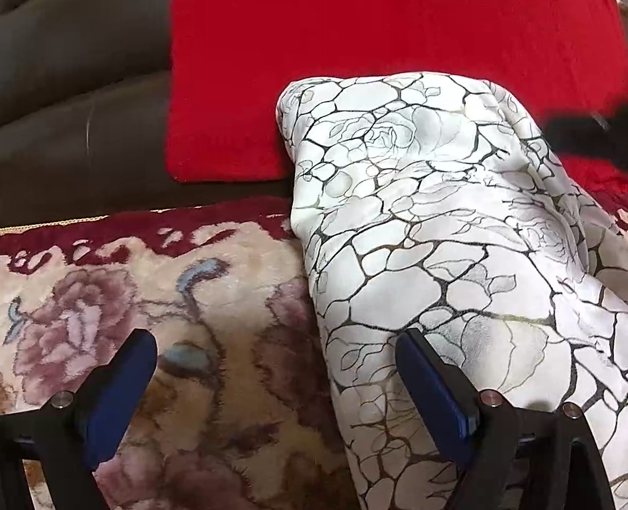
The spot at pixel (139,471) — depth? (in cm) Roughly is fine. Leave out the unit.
12
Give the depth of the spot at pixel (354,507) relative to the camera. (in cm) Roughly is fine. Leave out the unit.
11
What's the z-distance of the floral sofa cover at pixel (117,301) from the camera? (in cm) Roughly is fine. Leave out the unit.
21
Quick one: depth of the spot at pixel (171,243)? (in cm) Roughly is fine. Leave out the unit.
25
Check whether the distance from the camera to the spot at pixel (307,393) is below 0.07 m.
No
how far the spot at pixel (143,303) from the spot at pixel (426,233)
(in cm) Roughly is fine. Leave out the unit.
19
